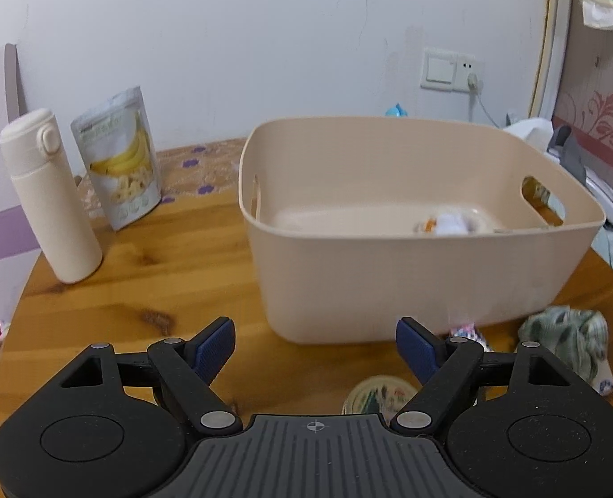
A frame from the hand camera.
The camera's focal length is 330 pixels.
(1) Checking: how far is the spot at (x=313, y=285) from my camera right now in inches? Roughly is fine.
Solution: 8 inches
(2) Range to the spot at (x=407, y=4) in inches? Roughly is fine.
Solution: 19 inches
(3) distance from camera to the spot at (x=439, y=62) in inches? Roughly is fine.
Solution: 23 inches
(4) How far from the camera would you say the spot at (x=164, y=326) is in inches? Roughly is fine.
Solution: 10 inches
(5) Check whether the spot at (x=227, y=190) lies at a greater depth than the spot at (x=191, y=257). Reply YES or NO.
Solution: YES
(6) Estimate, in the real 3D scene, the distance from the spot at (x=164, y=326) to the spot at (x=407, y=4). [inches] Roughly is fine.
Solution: 26 inches
